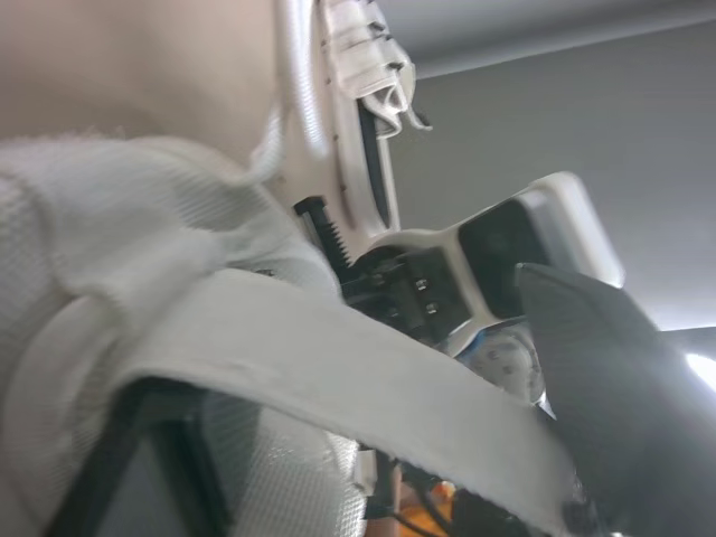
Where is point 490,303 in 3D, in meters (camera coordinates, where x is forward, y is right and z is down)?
(0.194, 0.056, 0.017)

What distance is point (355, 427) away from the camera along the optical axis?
62 mm

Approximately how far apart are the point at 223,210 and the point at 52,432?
0.060 m

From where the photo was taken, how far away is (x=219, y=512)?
0.207 ft

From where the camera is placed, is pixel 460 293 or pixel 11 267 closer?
pixel 11 267

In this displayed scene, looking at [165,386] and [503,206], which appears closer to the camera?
[165,386]

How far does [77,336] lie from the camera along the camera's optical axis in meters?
0.077

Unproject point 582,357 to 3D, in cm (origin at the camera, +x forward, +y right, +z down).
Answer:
(7.6, 3.8, 1.6)

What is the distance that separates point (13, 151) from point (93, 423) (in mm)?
51

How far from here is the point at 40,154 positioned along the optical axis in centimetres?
8.0

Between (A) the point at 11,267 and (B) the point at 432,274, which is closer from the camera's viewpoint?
(A) the point at 11,267

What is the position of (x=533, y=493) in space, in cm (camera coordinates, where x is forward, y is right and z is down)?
(6.8, 2.6, 3.6)

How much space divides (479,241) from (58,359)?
15.6cm

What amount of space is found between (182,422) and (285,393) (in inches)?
0.55

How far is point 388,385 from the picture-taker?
70 mm

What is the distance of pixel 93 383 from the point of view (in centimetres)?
7.6

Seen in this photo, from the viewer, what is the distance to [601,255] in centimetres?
16.1

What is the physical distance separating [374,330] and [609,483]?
4.4 cm

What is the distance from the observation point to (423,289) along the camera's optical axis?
0.671 ft

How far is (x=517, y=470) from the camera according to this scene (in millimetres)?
69

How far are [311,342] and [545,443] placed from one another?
0.044 m
